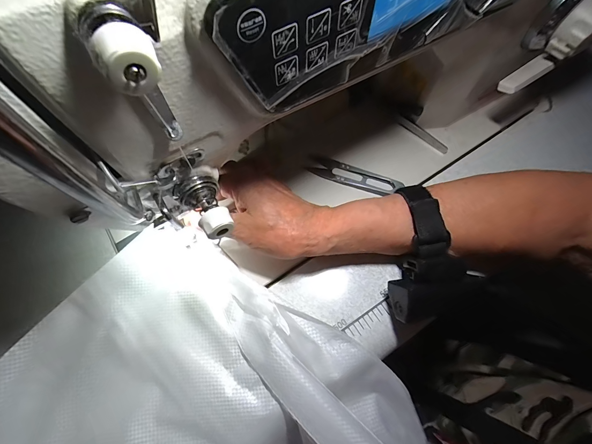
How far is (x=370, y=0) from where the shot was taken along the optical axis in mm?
130

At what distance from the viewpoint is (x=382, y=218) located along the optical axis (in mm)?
235

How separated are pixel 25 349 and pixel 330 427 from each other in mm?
230

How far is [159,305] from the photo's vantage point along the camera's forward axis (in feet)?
0.860

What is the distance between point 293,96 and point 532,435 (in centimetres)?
40.3

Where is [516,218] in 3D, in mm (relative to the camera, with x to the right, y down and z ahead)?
(169, -3, 230)

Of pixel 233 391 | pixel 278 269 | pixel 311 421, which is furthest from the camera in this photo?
pixel 278 269

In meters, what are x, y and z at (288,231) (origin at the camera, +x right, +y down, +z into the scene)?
(-0.006, 0.007, 0.226)

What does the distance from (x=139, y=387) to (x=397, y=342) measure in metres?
0.216

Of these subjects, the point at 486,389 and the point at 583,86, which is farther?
the point at 486,389

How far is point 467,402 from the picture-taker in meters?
0.359

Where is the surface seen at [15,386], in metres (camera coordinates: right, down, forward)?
(-0.203, 0.119, 0.218)

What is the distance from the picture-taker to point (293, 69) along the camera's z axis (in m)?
0.138

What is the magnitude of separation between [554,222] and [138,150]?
28.2 cm

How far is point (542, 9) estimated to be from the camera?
0.222 m

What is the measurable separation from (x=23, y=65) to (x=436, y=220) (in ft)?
0.780

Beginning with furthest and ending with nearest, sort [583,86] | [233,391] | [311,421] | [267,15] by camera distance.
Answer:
[583,86] → [233,391] → [311,421] → [267,15]

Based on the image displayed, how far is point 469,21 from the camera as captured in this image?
177 mm

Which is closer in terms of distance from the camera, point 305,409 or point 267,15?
point 267,15

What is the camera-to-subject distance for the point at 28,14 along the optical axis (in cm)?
8.4

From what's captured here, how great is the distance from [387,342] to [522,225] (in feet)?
0.464

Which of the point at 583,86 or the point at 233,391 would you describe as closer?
the point at 233,391

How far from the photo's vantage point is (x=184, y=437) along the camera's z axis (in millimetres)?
230
